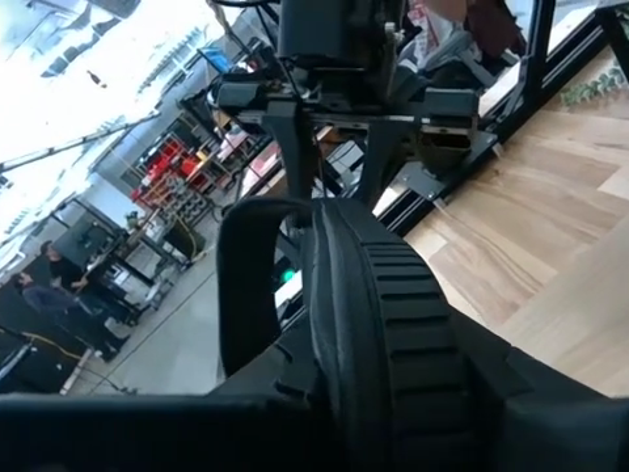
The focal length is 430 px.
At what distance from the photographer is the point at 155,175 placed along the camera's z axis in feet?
16.033

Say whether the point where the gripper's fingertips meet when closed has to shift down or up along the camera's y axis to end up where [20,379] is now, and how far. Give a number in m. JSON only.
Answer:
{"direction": "down", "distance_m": 1.111}

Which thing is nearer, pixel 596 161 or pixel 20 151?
pixel 596 161

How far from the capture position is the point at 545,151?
0.499 metres

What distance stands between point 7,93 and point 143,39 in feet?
4.616

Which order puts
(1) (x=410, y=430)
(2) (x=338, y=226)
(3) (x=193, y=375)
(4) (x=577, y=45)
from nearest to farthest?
(1) (x=410, y=430), (2) (x=338, y=226), (4) (x=577, y=45), (3) (x=193, y=375)

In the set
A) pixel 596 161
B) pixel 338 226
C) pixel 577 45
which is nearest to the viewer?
pixel 338 226

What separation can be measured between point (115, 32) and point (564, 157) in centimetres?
507.2

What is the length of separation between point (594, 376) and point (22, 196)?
544.3 centimetres

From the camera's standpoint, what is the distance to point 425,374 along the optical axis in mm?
64

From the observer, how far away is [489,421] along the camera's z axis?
5.9 cm

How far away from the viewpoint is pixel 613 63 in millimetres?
503

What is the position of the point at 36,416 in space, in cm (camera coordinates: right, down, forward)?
(-2.2, 1.5, 3.6)

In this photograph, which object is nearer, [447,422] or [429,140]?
[447,422]

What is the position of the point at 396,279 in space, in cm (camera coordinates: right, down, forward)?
(1.6, 0.8, 7.9)

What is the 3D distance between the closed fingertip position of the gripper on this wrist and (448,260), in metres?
0.412

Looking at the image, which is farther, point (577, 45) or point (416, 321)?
point (577, 45)

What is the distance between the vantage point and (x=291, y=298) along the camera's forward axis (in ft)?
2.267

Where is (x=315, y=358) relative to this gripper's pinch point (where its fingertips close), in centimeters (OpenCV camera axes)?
(-1.9, 0.0, -3.8)

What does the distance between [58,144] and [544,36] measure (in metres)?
5.115

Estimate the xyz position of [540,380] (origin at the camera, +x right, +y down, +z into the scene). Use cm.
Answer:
(3.4, 2.2, 6.0)

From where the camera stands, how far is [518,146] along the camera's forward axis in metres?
0.550

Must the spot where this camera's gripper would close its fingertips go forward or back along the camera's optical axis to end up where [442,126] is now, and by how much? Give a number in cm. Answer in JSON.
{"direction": "forward", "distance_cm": 17.3}

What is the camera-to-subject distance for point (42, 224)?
4.681 meters

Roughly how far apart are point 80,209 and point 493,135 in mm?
5025

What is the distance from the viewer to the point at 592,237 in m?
0.358

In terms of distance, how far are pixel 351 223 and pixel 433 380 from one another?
0.140 feet
